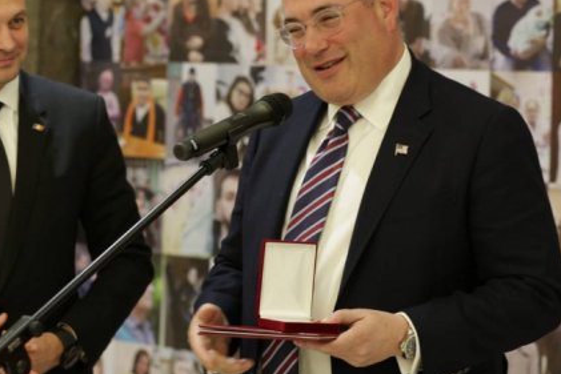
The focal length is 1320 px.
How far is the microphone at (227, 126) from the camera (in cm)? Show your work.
Edge pixels: (175, 157), (291, 99)
Physical size across the line of sight ≈ 27.0 cm
Size in pixels = sqrt((291 - 175)^2 + (157 - 99)^2) = 130 px
Depth = focal length * physical size / size in pixels = 1320 * 27.0 / 130 = 274.2 cm
